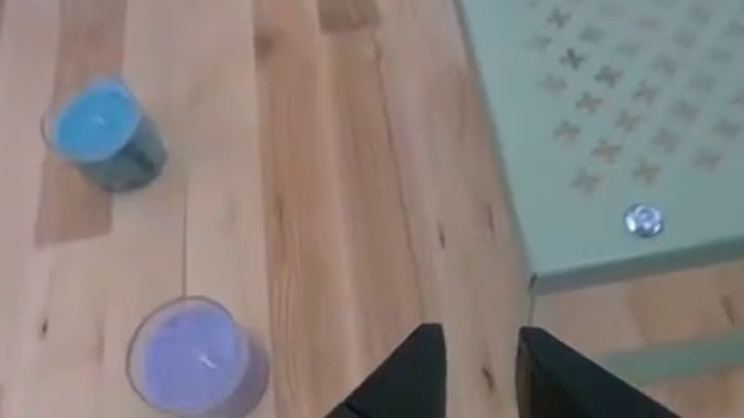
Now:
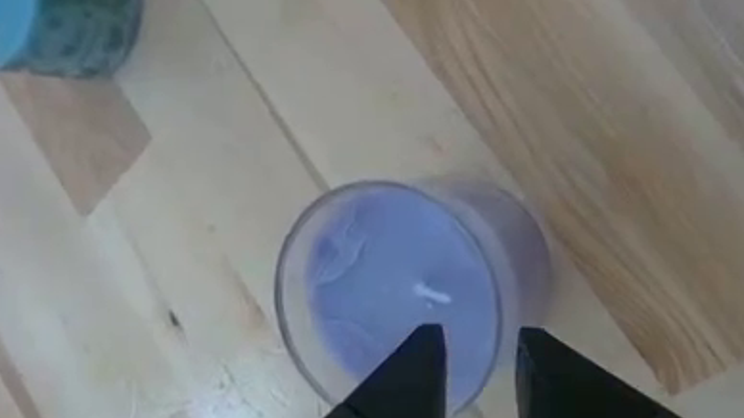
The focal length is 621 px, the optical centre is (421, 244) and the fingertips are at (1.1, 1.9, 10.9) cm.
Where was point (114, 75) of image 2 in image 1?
[113, 194]
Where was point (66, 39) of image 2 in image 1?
[112, 168]
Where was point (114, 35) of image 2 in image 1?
[133, 180]
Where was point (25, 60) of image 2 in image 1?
[87, 165]
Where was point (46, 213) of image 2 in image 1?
[12, 234]
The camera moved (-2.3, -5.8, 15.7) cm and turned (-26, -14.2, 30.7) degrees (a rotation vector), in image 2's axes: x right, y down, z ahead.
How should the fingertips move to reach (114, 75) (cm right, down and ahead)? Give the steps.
Match in image 1: (113, 194)
Lens distortion: small
Corrected for the turn = (113, 194) rotated by (26, 14.2, -30.7) degrees = (208, 46)
Disparity in x = 208 − 114 = 94 px
Pixels from centre = 208 − 421 = -213 px
Depth = (focal length × move right − pixels from centre × move ahead) / disparity = (621 × (-2.3) − (-213) × 15.7) / 94 = (-1428.3 − (-3344.1)) / 94 = 1915.8 / 94 = 20.4 cm
Right of the camera = (x − centre x) × depth / focal length = (114 − 421) × 20.4 / 621 = -10.1 cm
Down from the camera = (y − centre y) × depth / focal length = (75 − 244) × 20.4 / 621 = -5.6 cm
Offset = (right, down, depth) − fingertips = (-10.1, -5.6, 20.4) − (1.1, 1.9, 10.9) = (-11.2, -7.5, 9.5) cm
Would the fingertips close on that exact spot? no
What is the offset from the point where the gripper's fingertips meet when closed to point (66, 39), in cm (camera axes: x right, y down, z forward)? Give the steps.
Match in image 1: (112, 168)
Lens distortion: small
Corrected for the turn = (112, 168) rotated by (26, 14.2, -30.7) degrees = (190, 24)
Disparity in x = 190 − 66 = 124 px
Pixels from centre = 190 − 421 = -231 px
Depth = (focal length × move right − pixels from centre × move ahead) / disparity = (621 × (-2.3) − (-231) × 15.7) / 124 = (-1428.3 − (-3626.7)) / 124 = 2198.4 / 124 = 17.7 cm
Right of the camera ≈ -10.3 cm
Down from the camera ≈ -5.9 cm
Offset = (right, down, depth) − fingertips = (-10.3, -5.9, 17.7) − (1.1, 1.9, 10.9) = (-11.4, -7.8, 6.8) cm
Would the fingertips close on that exact spot? no
